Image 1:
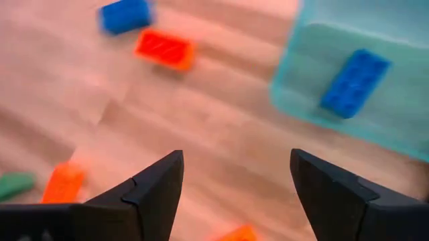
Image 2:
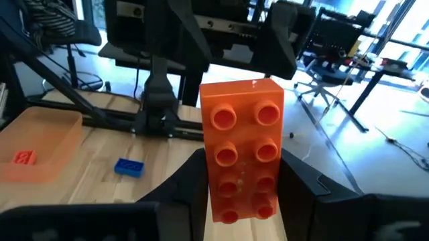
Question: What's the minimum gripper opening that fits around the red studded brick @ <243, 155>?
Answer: 3.1 cm.

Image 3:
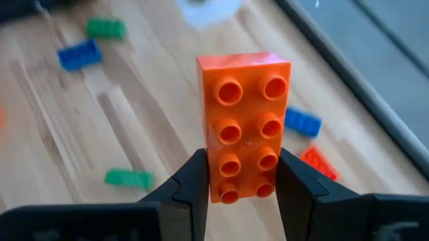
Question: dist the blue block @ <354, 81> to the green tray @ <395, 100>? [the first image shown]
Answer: 5.6 cm.

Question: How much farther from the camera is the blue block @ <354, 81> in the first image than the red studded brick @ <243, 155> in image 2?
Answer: 12.7 cm.

